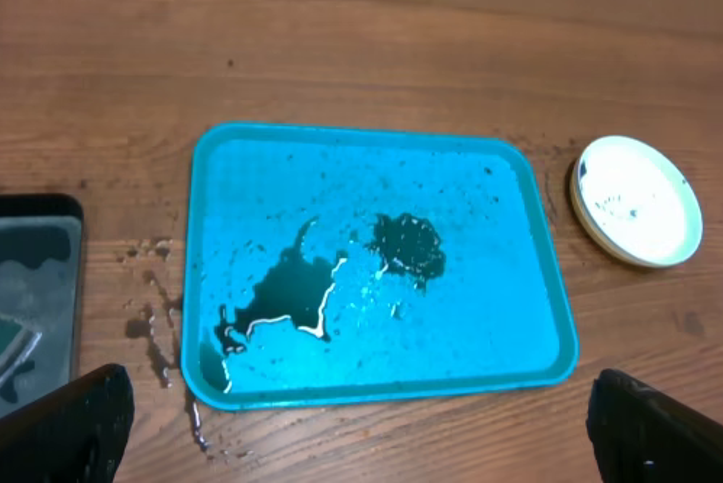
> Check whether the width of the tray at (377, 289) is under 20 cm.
nope
